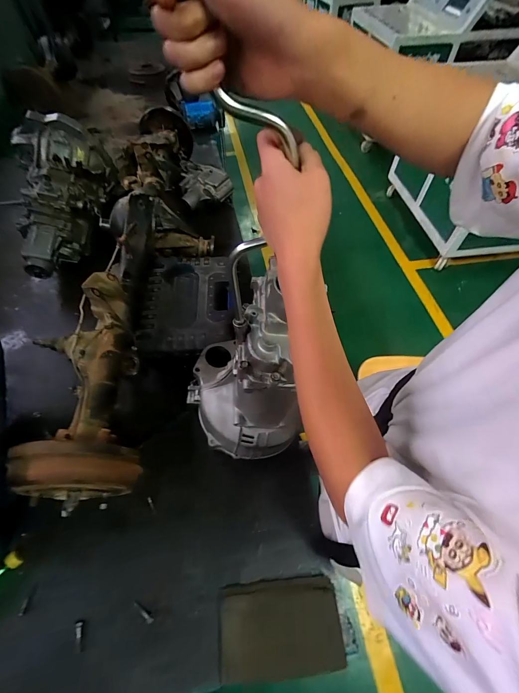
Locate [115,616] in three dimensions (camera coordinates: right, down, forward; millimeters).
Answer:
(-278, 521, 567)

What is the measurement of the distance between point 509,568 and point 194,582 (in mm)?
639

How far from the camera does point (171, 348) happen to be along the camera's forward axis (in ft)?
2.64

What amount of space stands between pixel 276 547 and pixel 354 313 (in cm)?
174.7

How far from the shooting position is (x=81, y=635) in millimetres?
543

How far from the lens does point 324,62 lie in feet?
0.74

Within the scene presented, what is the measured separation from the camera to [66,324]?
39.10 inches

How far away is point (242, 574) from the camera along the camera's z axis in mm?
586

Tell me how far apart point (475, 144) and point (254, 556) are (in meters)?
0.75

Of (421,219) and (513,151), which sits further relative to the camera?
(421,219)

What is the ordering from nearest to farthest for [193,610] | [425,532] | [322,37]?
[425,532]
[322,37]
[193,610]

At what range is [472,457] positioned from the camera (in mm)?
217

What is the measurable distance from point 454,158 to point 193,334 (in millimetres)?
653

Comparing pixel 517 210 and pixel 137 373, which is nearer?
pixel 517 210

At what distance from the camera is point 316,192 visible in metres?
0.27

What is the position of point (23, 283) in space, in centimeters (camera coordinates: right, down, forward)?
(-83.3, -22.2, 103.5)

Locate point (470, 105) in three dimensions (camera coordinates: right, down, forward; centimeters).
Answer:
(20.7, -23.6, 28.7)

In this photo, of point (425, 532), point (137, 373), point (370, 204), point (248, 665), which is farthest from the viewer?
point (370, 204)

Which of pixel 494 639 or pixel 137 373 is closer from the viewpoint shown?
pixel 494 639

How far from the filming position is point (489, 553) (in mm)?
163

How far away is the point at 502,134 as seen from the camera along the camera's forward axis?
0.26 m

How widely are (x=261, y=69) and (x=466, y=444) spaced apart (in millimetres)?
337

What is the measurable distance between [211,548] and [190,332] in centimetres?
51.6
